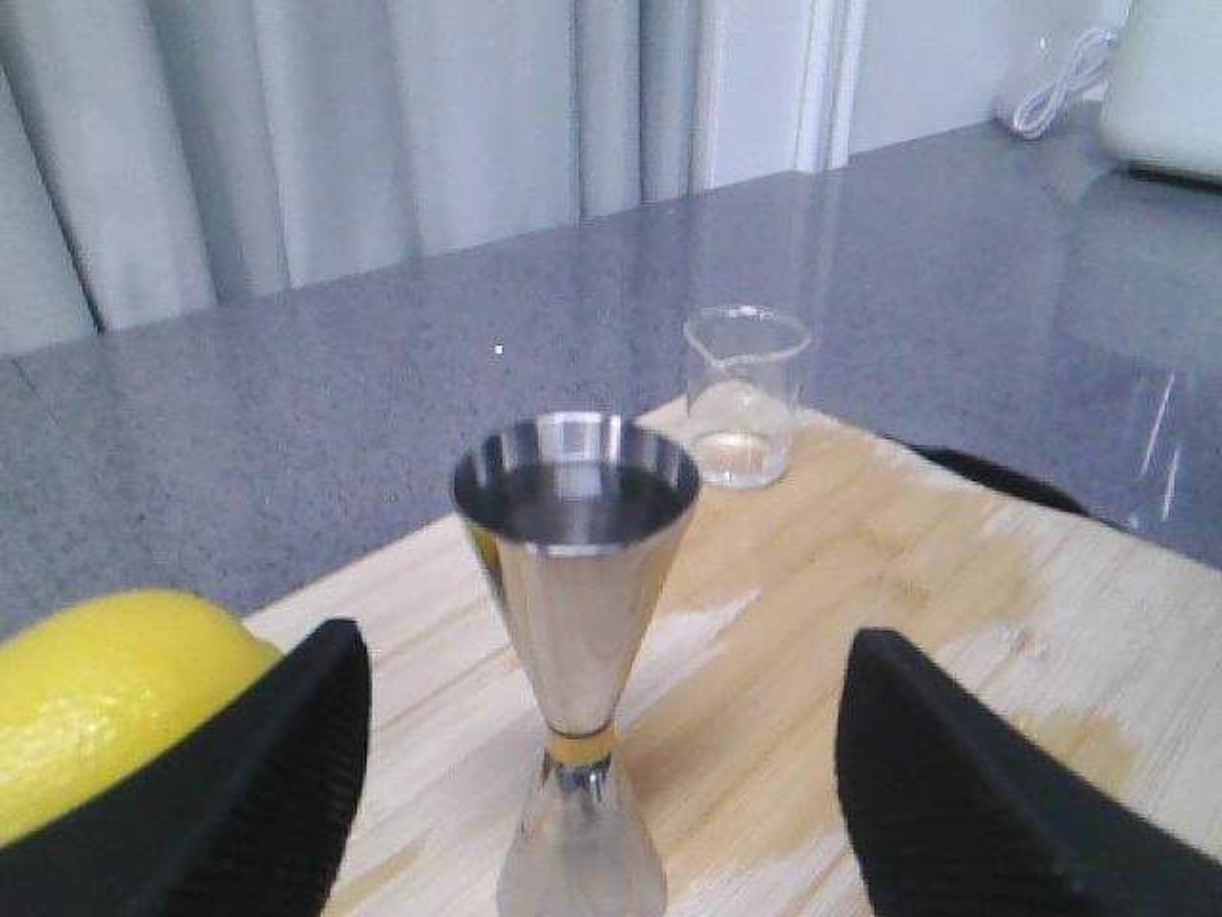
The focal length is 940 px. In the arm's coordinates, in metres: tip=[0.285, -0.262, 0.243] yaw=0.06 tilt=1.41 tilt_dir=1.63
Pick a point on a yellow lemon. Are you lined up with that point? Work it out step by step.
Yellow lemon: pixel (121, 673)
Going straight down, the gripper lands: below the picture
Gap right in the picture ≈ -0.101 m
Gap up in the picture ≈ 0.066 m
Picture right, in the arm's axes = (cos(yaw), sin(yaw)) = (cos(0.06), sin(0.06)) = (0.998, 0.060)
Picture up, in the arm's axes = (-sin(yaw), cos(yaw)) = (-0.060, 0.998)
Move = gap right · picture right + gap up · picture up = -0.101 · (0.998, 0.060) + 0.066 · (-0.060, 0.998) = (-0.105, 0.060) m
New position = tip + move = (0.285, -0.262) + (-0.105, 0.060) = (0.180, -0.202) m
Length of the move = √((-0.105)² + 0.060²) = 0.121 m
Lined up (within 0.02 m)? 0.121 ≥ 0.02, so no
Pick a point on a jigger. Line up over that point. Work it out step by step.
Jigger: pixel (575, 501)
Going straight down, the gripper lands: below the picture
Gap right in the picture ≈ -0.006 m
Gap up in the picture ≈ 0.073 m
Picture right, in the arm's axes = (cos(yaw), sin(yaw)) = (cos(0.06), sin(0.06)) = (0.998, 0.060)
Picture up, in the arm's axes = (-sin(yaw), cos(yaw)) = (-0.060, 0.998)
Move = gap right · picture right + gap up · picture up = -0.006 · (0.998, 0.060) + 0.073 · (-0.060, 0.998) = (-0.010, 0.072) m
New position = tip + move = (0.285, -0.262) + (-0.010, 0.072) = (0.275, -0.190) m
Length of the move = √((-0.010)² + 0.072²) = 0.073 m
Already lined up (within 0.02 m)? 0.073 ≥ 0.02, so no
